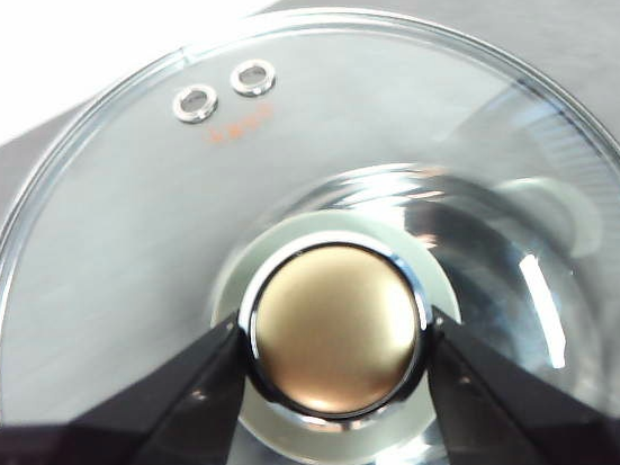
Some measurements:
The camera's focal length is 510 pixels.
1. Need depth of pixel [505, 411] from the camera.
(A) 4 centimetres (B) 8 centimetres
B
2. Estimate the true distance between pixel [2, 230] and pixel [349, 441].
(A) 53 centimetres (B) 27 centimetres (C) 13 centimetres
C
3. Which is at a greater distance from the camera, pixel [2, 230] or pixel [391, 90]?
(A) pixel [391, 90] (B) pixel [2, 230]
A
